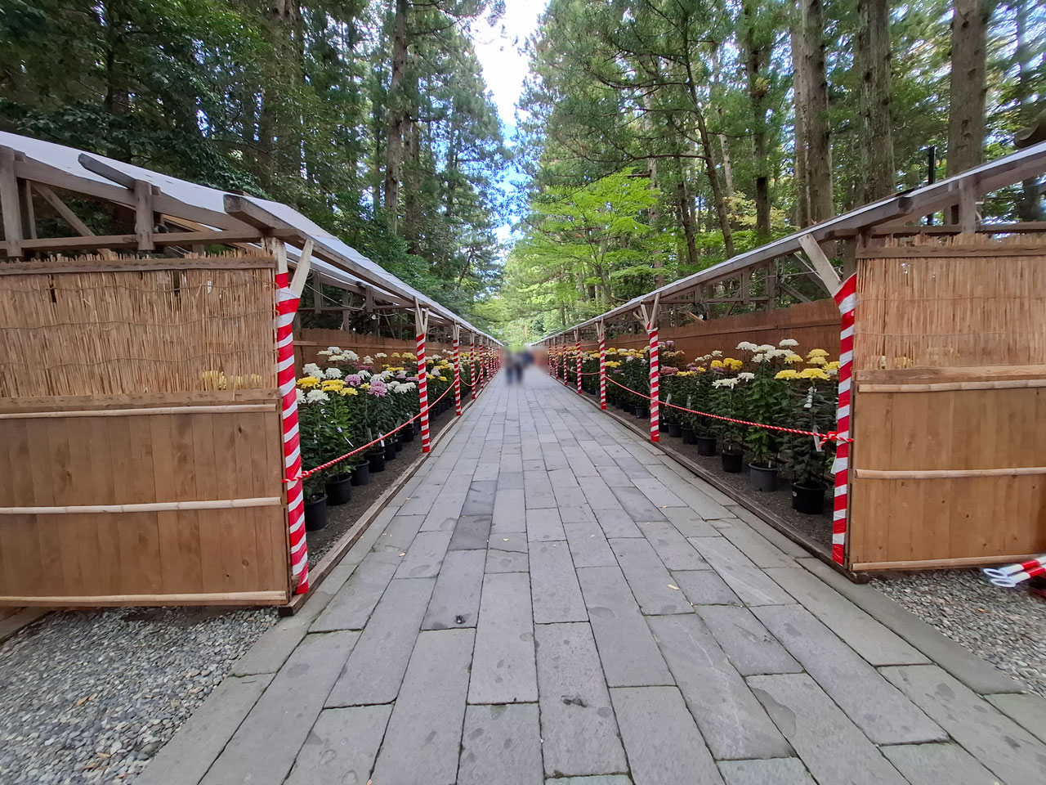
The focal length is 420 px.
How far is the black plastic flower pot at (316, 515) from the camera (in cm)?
354.1
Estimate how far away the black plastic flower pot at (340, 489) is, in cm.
413.7
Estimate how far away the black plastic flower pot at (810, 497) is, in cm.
363.5
